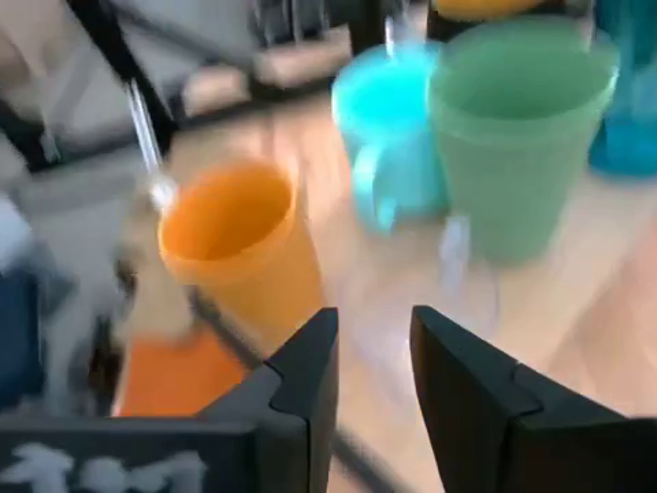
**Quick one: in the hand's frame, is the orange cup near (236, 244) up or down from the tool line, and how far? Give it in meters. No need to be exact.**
The up/down offset of the orange cup near (236, 244) from the tool axis, in gripper coordinates, is 0.04 m down.

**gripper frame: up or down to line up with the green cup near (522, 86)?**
In gripper coordinates, pointing straight at the green cup near (522, 86) requires the gripper to move up.

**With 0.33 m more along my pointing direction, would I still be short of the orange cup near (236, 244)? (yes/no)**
no

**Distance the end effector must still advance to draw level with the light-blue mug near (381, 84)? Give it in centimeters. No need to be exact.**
Looking down the gripper's axis, the fingertips are behind the light-blue mug near (381, 84) by 25 cm.

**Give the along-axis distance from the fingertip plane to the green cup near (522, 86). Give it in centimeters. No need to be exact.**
Along the gripper's pointing direction, the green cup near (522, 86) lies ahead of the fingertips by 17 cm.

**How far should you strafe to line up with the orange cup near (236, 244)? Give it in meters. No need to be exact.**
In the left-right direction, the orange cup near (236, 244) is displaced from the claw by 0.07 m to the left.

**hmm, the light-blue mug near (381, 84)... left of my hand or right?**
The light-blue mug near (381, 84) lies to the gripper's right.

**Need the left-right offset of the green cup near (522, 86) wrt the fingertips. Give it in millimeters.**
In the left-right direction, the green cup near (522, 86) is displaced from the claw by 98 mm to the right.

